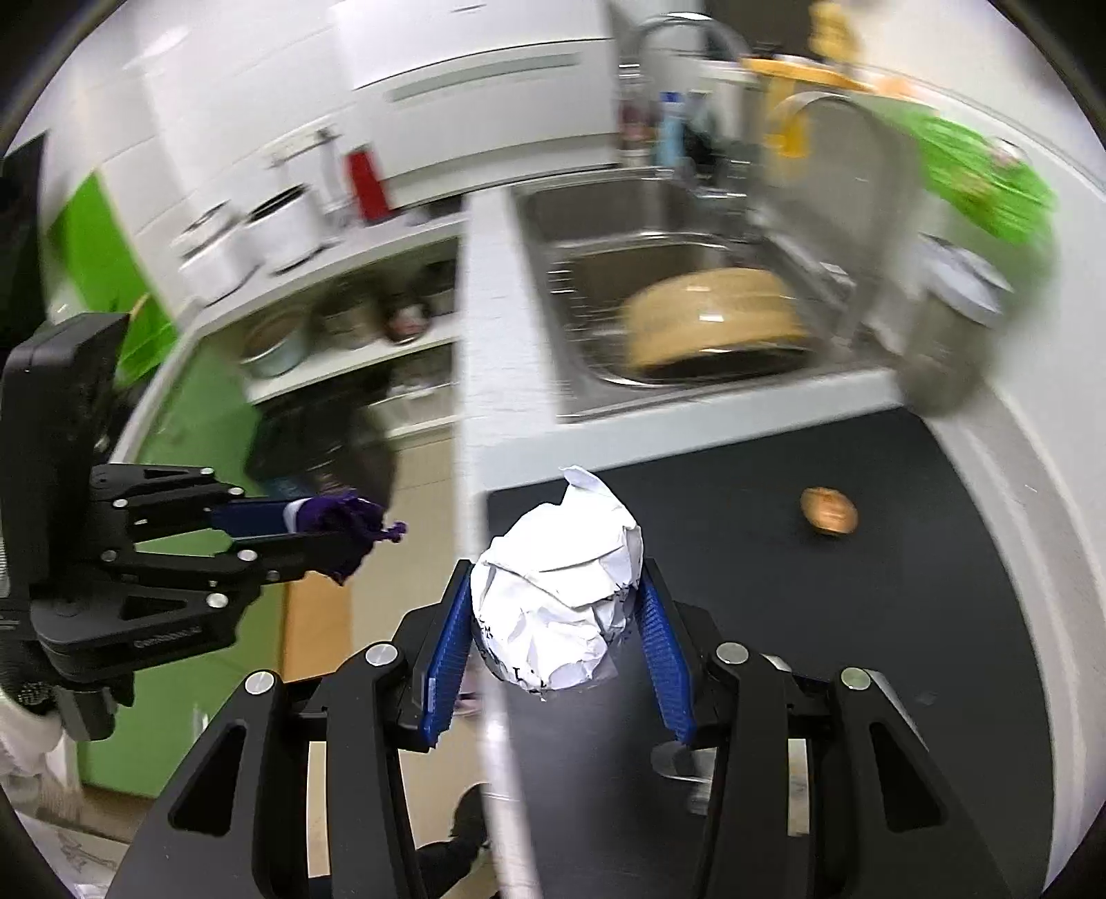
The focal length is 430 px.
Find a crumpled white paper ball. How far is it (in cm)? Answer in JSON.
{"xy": [560, 595], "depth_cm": 10.2}
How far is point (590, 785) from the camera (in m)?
0.202
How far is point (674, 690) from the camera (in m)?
0.075
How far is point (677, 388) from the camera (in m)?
0.370
